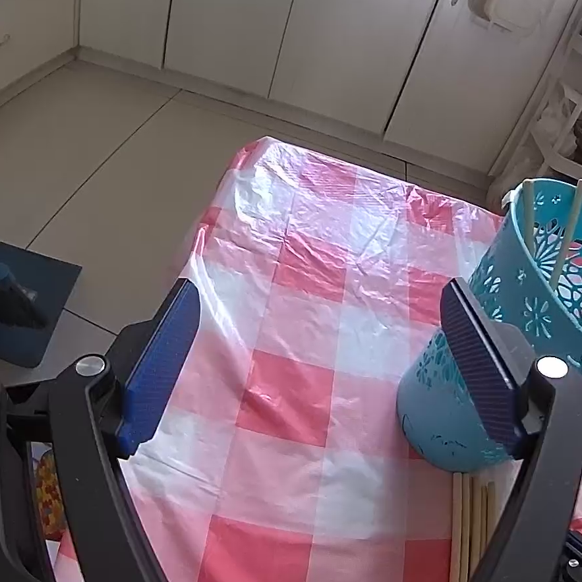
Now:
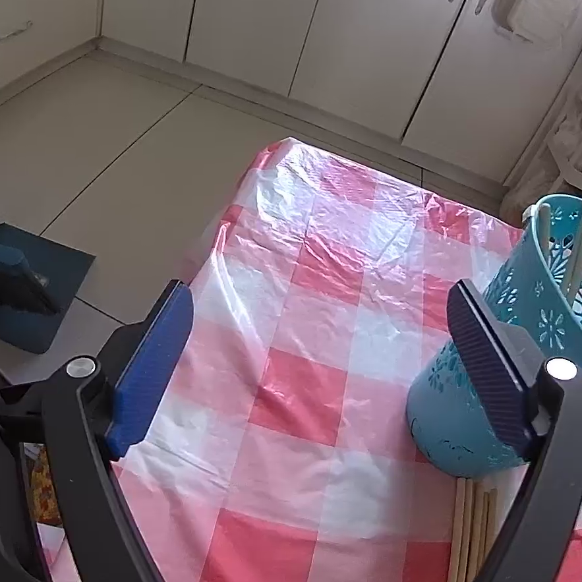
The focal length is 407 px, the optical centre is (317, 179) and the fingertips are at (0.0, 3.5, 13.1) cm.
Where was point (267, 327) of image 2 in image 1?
[250, 329]
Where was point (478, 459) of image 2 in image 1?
[472, 454]
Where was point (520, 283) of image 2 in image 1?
[502, 271]
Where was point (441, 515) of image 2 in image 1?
[439, 512]
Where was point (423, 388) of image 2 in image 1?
[412, 384]
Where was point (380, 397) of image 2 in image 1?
[369, 395]
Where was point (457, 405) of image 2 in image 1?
[446, 400]
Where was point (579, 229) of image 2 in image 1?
[563, 213]
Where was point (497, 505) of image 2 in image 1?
[496, 500]
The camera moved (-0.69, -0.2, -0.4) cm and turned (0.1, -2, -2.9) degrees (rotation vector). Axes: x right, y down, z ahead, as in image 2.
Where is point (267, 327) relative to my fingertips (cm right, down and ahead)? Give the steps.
Match in image 1: (250, 329)
Lens distortion: too large to triangulate
Depth by eye ≈ 25.7 cm
Right of the camera ≈ -3.4 cm
Down from the camera ≈ 9.9 cm
From the fingertips = (right, down, depth) − fingertips = (-3.4, 9.9, 25.7) − (0.0, 3.5, 13.1) = (-3.4, 6.4, 12.6) cm
Between the fingers? no
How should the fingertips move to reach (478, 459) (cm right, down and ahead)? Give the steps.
Match in image 1: (472, 454)
Lens distortion: too large to triangulate
Depth by eye ≈ 17.8 cm
Right of the camera ≈ 9.2 cm
Down from the camera ≈ 16.0 cm
From the fingertips = (right, down, depth) − fingertips = (9.2, 16.0, 17.8) − (0.0, 3.5, 13.1) = (9.2, 12.5, 4.7) cm
Between the fingers? no
